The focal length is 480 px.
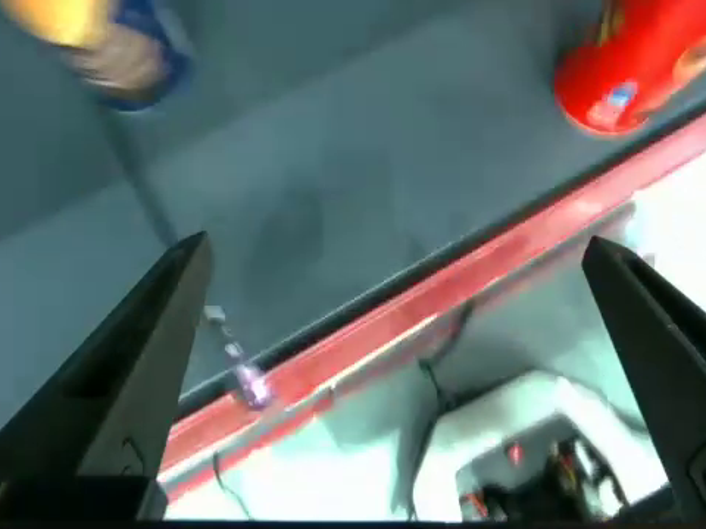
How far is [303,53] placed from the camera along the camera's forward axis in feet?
1.041

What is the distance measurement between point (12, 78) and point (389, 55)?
241 millimetres

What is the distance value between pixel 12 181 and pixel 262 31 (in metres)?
0.181

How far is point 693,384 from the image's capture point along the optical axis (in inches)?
3.24

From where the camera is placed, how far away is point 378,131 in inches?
11.92

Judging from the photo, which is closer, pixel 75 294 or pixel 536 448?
pixel 75 294

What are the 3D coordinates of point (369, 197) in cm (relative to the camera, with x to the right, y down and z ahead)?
(1.0, -4.0, 29.1)

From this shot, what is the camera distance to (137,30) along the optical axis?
10.10 inches

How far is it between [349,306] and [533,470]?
3.064 feet

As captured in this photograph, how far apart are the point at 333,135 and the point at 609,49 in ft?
0.526

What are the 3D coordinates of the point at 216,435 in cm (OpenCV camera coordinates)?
(-7.6, 9.7, 27.3)

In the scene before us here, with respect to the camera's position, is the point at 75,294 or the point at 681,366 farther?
the point at 75,294

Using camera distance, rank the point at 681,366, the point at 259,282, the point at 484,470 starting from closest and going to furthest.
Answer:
the point at 681,366
the point at 259,282
the point at 484,470

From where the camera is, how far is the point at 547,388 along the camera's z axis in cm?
103.4

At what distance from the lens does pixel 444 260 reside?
0.928 ft

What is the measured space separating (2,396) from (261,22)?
271 mm

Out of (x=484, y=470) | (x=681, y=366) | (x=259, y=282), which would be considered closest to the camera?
(x=681, y=366)

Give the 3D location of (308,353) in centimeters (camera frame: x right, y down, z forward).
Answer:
(-2.5, 5.0, 27.1)

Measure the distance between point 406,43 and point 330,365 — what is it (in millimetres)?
213

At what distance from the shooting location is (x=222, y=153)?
0.988 feet

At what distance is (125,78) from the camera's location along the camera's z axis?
27.8 cm

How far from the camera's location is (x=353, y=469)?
1100mm

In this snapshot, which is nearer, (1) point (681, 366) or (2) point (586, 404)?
(1) point (681, 366)
